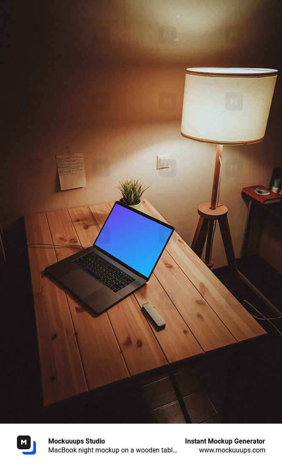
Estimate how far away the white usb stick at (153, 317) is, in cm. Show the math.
Edges: (144, 303), (164, 328)
Actual size: about 11.3 cm
Size in pixels = sqrt((164 - 144)^2 + (328 - 303)^2) = 32 px
Focal length: about 280 px
Distance = focal length * actual size / size in pixels = 280 * 11.3 / 32 = 98.9 cm
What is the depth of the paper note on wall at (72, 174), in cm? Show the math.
Edges: (69, 154), (73, 189)
Actual size: about 20.6 cm
Size in pixels = sqrt((73 - 69)^2 + (189 - 154)^2) = 35 px
Distance = focal length * actual size / size in pixels = 280 * 20.6 / 35 = 164.8 cm
